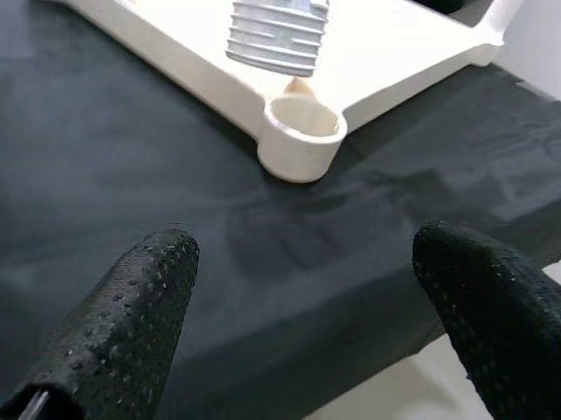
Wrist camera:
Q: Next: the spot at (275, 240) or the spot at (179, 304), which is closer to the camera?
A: the spot at (179, 304)
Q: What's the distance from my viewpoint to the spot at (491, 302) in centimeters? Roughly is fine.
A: around 7 cm
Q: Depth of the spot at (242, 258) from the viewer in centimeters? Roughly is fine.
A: around 18 cm
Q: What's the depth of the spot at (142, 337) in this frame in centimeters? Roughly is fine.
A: around 6 cm
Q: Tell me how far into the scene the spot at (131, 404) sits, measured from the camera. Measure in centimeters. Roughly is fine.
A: around 6 cm
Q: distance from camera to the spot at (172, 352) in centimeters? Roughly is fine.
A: around 8 cm
